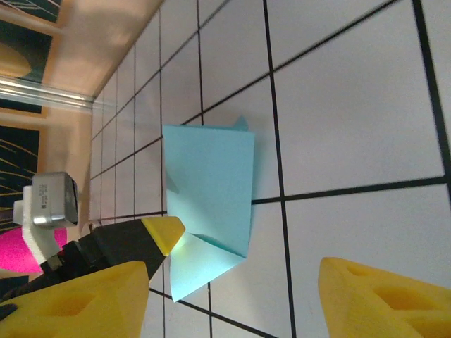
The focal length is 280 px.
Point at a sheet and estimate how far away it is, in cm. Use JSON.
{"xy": [212, 175], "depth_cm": 24.5}
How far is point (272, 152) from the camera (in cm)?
21.4
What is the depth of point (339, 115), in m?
0.172
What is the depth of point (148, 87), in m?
0.422
